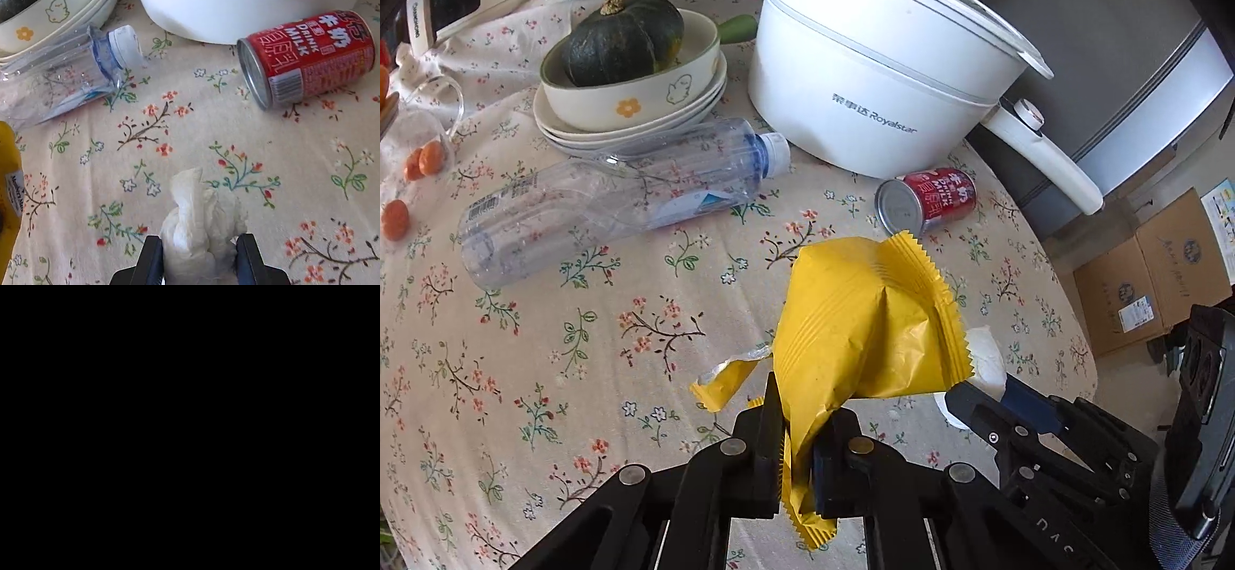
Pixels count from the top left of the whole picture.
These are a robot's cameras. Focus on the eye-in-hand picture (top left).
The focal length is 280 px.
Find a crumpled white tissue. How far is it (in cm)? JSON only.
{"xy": [200, 226], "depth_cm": 10.1}
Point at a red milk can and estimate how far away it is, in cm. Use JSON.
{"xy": [310, 56], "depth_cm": 16.3}
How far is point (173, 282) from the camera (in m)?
0.10
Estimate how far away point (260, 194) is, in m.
0.18
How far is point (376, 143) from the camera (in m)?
0.17
